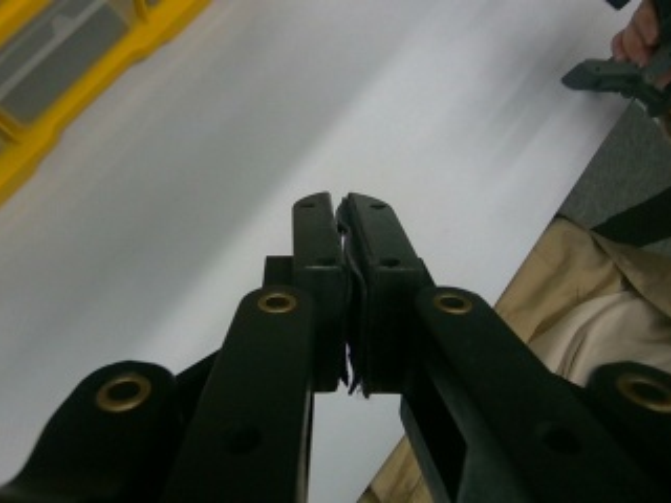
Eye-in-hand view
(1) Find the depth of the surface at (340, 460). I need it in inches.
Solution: 13.7 inches.
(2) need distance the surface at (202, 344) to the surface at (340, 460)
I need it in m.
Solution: 0.137 meters.
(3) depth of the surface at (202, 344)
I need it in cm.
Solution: 33.1 centimeters.
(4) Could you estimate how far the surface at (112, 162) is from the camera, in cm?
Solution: 32.7 centimeters.
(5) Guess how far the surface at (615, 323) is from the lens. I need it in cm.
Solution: 52.9 centimeters.
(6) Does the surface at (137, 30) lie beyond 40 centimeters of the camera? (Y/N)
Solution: N.
